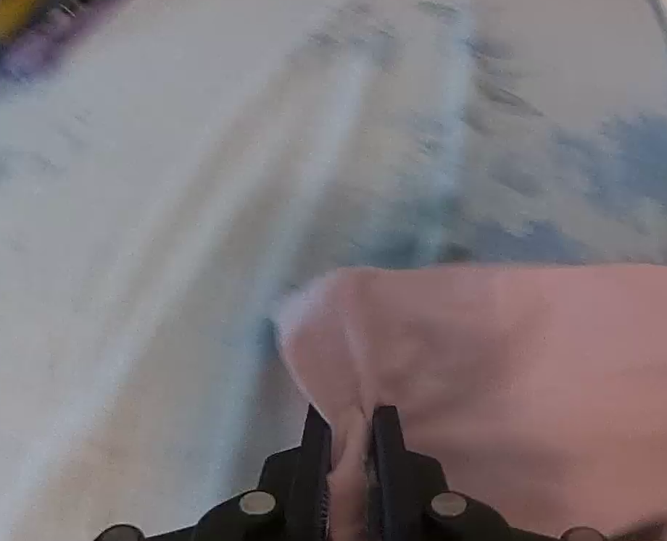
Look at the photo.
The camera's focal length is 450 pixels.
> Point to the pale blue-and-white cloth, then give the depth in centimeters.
(95, 249), 19 centimeters
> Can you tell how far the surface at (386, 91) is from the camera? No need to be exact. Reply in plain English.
Along the camera's viewing axis, the surface at (386, 91) is 21 centimeters out.
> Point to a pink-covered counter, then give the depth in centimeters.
The camera can't see the pink-covered counter from here.
